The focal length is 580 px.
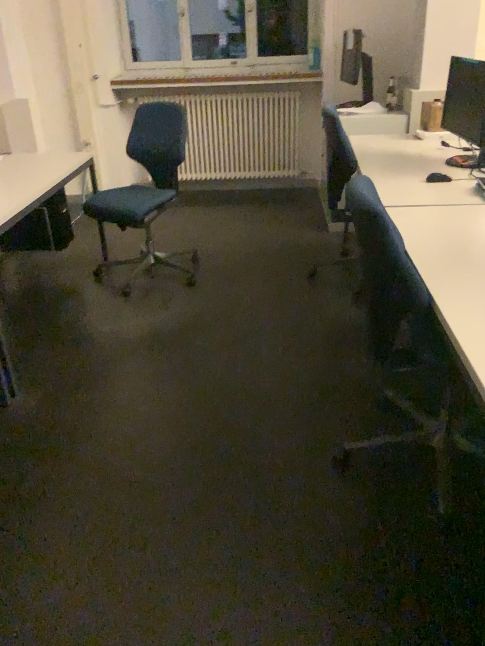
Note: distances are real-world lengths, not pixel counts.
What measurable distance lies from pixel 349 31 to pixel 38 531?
4.29 meters

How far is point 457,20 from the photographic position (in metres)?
3.57

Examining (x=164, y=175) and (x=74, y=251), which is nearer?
(x=164, y=175)

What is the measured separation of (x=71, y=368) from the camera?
8.83ft

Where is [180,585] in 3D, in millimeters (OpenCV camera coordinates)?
(-174, 738, 1642)

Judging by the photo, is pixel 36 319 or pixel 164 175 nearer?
pixel 36 319

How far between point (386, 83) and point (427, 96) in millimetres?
1227

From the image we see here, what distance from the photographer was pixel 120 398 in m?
2.47

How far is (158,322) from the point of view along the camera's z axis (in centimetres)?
306

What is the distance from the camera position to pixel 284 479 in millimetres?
1992

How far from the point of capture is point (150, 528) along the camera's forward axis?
5.99ft

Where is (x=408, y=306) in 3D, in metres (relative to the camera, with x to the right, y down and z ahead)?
(0.47, -0.05, 1.62)

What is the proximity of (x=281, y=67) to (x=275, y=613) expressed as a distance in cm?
442

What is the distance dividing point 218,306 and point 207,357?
534 mm

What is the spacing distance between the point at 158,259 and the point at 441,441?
2.28 metres

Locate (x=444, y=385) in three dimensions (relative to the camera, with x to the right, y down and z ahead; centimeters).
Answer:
(70, 22, 202)

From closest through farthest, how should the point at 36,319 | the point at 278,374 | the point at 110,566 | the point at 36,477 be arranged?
the point at 110,566, the point at 36,477, the point at 278,374, the point at 36,319

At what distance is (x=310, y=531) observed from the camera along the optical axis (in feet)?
5.87

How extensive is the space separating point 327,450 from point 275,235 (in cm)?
237

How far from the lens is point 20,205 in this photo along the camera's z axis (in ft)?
8.55

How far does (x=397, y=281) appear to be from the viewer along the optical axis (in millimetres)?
1633

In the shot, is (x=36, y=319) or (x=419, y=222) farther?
(x=36, y=319)

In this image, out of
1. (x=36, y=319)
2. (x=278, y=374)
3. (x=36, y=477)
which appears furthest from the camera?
(x=36, y=319)
